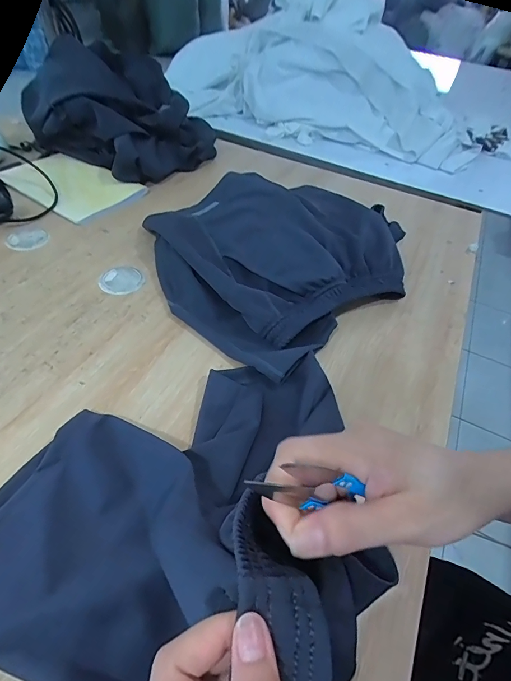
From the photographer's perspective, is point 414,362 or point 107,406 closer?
point 107,406

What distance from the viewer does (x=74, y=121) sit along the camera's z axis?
0.729 metres

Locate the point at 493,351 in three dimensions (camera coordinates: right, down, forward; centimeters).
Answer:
(107.2, 5.2, 165.0)

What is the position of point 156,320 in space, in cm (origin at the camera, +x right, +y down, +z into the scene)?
(-14.0, -2.8, 51.7)

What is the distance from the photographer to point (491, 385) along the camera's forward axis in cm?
151.8

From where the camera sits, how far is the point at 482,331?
1757 millimetres

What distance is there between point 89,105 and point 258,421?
71.6 cm

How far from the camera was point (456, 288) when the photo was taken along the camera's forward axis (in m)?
0.623

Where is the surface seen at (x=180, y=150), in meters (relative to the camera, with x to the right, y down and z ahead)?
(-0.165, -0.419, 0.811)

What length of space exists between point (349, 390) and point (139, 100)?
0.750 metres

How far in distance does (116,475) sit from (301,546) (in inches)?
9.60

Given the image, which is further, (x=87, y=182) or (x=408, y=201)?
(x=408, y=201)

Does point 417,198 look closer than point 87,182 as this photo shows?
No

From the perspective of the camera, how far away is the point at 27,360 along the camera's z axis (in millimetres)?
450

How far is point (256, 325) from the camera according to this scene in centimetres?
49.0

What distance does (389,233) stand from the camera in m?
0.631

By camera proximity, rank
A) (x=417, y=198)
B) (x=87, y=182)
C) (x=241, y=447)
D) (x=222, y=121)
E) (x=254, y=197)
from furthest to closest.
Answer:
(x=222, y=121) > (x=417, y=198) > (x=87, y=182) > (x=254, y=197) > (x=241, y=447)

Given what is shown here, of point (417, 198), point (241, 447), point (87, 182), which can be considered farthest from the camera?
point (417, 198)

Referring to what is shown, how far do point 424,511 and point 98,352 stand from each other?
1.360 feet

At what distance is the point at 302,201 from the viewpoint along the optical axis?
2.072 ft

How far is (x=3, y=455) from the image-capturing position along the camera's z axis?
0.369 meters

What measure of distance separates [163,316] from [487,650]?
0.485 metres

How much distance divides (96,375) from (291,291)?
0.277m
